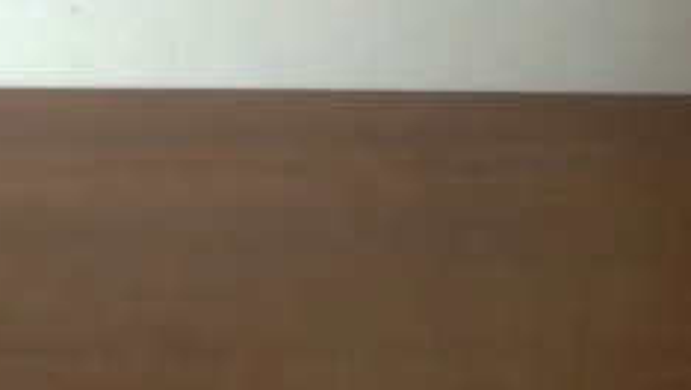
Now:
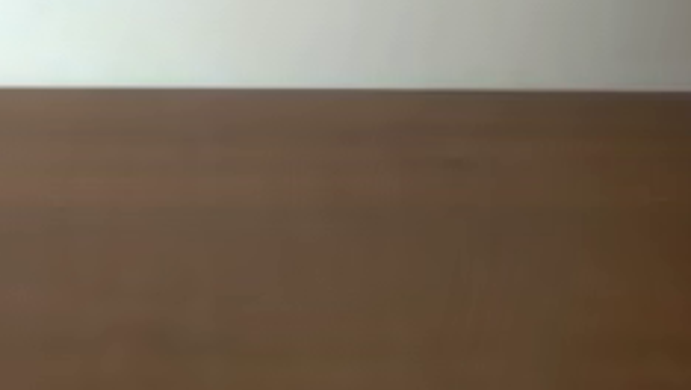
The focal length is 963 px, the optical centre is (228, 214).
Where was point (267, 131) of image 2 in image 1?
[293, 132]
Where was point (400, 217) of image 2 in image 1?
[426, 219]
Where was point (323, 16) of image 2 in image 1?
[350, 17]
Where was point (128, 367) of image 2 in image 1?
[154, 367]
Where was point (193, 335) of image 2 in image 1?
[219, 335]
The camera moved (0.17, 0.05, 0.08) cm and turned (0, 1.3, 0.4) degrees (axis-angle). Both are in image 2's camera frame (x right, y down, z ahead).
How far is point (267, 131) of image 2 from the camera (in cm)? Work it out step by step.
Match in image 1: (293, 132)
Lens distortion: small
With the camera's turn undone = (293, 132) rotated by (0, -1.3, -0.4) degrees = (271, 132)
Parallax in x = 271 − 267 = 4 px, too small to triangulate
Estimated depth ≈ 57.5 cm
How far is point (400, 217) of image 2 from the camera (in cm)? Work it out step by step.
Match in image 1: (426, 219)
Lens distortion: small
With the camera's turn undone = (426, 219) rotated by (0, -1.3, -0.4) degrees = (403, 218)
Parallax in x = 403 − 400 = 3 px, too small to triangulate
Estimated depth ≈ 48.9 cm
